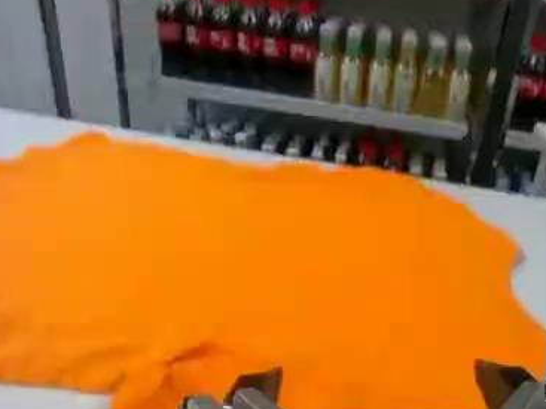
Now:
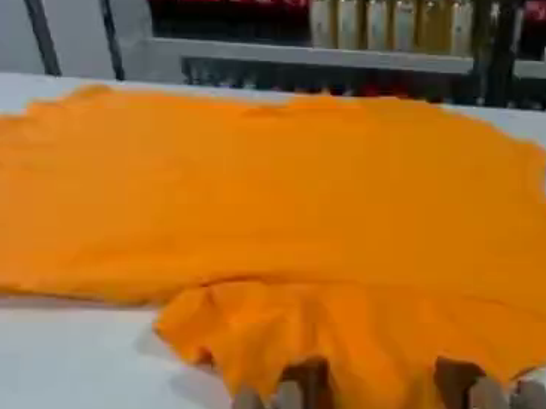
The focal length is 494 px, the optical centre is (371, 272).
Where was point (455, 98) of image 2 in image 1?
[449, 160]
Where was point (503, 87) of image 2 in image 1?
[494, 154]
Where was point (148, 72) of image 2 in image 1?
[153, 112]
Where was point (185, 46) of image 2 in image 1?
[192, 88]
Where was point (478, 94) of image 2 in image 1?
[470, 158]
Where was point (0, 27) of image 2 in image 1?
[16, 54]
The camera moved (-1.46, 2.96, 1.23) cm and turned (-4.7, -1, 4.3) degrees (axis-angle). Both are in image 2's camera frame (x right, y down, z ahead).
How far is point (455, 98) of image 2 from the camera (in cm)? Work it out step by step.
Same point in image 1: (449, 160)
Lens distortion: small
With the camera's turn undone = (449, 160) rotated by (4.7, 1, -4.3) degrees = (449, 110)
Shift in y = 110 − 98 = 12 px
Pixels from centre = 110 − 272 = -162 px
Depth = (focal length × move down − pixels from centre × move ahead) ÷ shift = (494 × 2.96 − (-162) × 1.23) ÷ 12 = (1462.24 − (-199.26)) ÷ 12 = 1661.5 ÷ 12 = 138.5 cm
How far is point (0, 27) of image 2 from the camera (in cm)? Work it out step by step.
Same point in image 1: (16, 54)
Lens distortion: too large to triangulate
Depth by eye ≈ 191.3 cm
